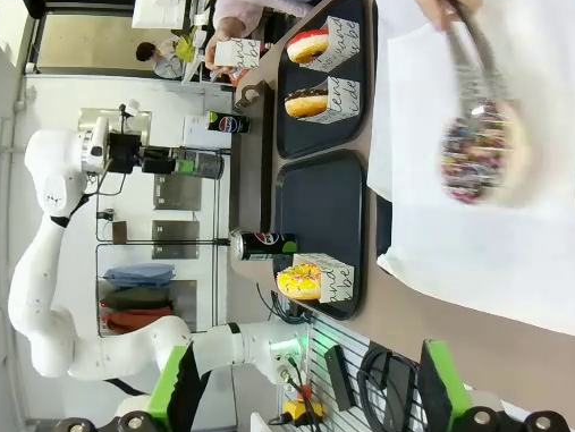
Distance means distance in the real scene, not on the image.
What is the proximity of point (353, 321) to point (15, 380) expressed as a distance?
178.96 inches

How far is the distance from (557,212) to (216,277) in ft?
14.125

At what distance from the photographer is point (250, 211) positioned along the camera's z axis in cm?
106.2

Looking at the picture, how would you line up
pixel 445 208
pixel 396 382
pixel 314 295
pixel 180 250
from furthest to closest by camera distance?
pixel 180 250, pixel 396 382, pixel 314 295, pixel 445 208

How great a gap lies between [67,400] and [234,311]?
7.393 ft

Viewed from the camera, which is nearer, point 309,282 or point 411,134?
point 411,134

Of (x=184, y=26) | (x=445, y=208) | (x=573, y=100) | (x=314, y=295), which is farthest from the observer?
(x=184, y=26)

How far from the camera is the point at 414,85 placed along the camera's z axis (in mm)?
450

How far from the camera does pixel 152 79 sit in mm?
4220

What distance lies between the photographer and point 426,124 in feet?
1.417

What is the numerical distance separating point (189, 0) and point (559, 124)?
11.633 feet

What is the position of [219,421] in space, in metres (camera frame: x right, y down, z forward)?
(-0.807, 2.386, 4.338)

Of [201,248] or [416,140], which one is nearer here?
[416,140]

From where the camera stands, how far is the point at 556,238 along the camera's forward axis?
0.294 m

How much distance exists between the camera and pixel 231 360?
3.663 feet

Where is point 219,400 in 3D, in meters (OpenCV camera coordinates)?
(-0.790, 2.109, 4.336)

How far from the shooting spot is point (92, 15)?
4.062m

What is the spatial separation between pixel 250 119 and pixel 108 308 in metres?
3.660

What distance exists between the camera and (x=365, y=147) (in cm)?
58.8

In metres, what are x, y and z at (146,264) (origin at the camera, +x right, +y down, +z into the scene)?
(-1.493, 0.507, 4.165)

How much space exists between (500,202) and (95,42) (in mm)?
4879

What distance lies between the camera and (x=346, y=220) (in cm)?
63.3

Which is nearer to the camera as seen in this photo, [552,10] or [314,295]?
[552,10]
